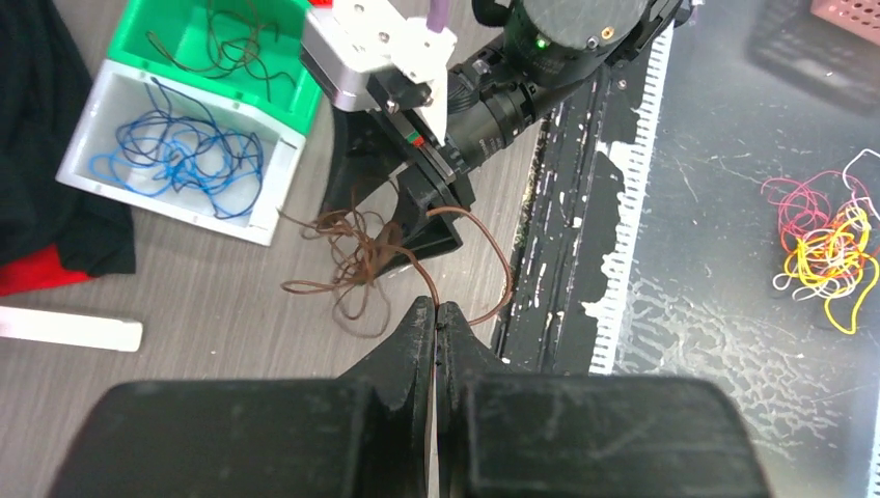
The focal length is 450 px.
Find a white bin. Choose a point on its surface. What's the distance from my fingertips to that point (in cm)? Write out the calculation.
Where the fingertips would meet: pixel (432, 305), depth ≈ 14.9 cm
White bin: pixel (117, 104), depth ≈ 42.0 cm
Forward = object depth - fingertip depth = 42.0 - 14.9 = 27.1 cm
Right of the fingertips ≈ -30.2 cm
Down from the fingertips ≈ -15.8 cm
Distance = √(forward² + right² + down²) = √(27.1² + (-30.2)² + (-15.8)²) = 43.5 cm
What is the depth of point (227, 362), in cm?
47.1
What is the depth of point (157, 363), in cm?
46.4
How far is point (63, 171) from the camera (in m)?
0.395
